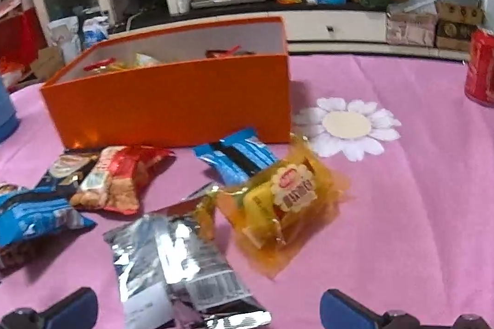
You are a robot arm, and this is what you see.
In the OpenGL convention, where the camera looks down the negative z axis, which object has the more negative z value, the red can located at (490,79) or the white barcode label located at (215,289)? the red can
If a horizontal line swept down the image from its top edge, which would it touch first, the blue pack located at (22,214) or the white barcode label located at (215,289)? the blue pack
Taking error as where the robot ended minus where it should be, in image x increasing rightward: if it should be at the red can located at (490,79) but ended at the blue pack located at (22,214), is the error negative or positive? negative
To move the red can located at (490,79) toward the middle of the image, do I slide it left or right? left
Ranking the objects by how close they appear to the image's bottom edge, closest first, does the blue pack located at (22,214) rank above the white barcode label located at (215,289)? no
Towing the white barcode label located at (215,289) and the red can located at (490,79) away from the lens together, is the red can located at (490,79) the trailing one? no
